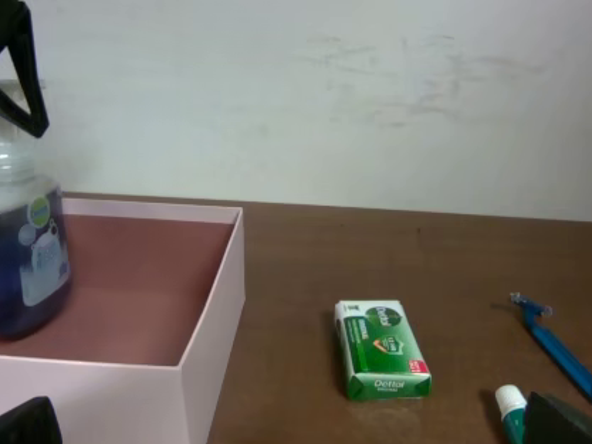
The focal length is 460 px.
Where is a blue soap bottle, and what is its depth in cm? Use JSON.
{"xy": [7, 200], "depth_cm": 30.0}
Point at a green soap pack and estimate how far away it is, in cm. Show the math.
Position in the image: (384, 356)
Endpoints: (344, 355), (414, 343)
Span in pixels = √((414 - 344)² + (355 - 343)²) = 71 px
Real span ≈ 5.3 cm
Distance = focal length · real span / span in pixels = 460 · 5.3 / 71 = 34.3 cm
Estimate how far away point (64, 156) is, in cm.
63.3
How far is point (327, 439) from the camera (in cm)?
29.5
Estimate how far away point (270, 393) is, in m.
0.33
